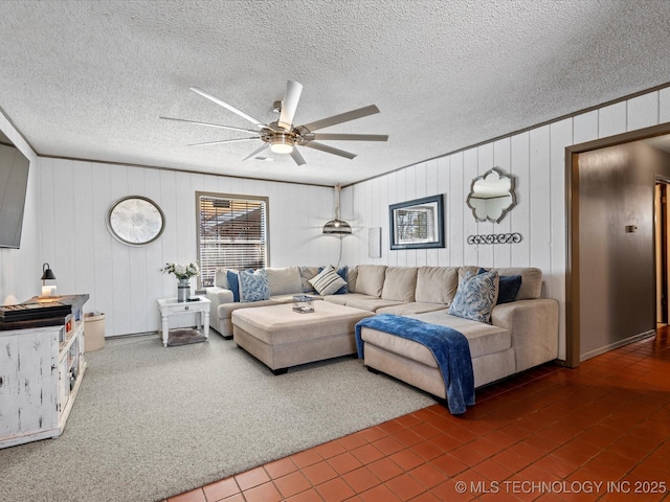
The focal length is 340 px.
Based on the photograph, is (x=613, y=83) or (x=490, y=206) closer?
(x=613, y=83)

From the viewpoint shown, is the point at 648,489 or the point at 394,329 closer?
the point at 648,489

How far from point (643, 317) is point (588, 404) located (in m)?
2.75

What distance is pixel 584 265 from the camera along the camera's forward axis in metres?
3.66

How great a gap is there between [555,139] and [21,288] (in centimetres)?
561

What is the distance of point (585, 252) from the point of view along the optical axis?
367cm

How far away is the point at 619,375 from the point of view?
10.5 ft

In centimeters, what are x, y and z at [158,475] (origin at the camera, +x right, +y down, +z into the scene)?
(-96, 122, 188)

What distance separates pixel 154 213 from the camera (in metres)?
5.16

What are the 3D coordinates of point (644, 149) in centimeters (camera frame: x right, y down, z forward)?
(397, -131, 442)

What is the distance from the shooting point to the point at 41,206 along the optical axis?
4.50 m

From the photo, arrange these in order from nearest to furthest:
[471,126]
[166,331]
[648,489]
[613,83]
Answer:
1. [648,489]
2. [613,83]
3. [471,126]
4. [166,331]

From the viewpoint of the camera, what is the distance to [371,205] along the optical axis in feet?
20.5

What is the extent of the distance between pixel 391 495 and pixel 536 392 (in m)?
1.84

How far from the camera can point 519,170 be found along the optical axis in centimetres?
387

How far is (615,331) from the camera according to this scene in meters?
4.05

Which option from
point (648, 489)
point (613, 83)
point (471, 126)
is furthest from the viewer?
point (471, 126)

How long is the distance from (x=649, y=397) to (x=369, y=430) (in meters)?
2.30

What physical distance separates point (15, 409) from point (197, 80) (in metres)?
2.54

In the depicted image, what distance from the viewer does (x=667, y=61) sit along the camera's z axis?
243 centimetres

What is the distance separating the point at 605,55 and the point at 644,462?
8.40 ft

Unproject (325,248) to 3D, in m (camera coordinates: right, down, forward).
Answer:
(-0.20, -0.05, 6.86)
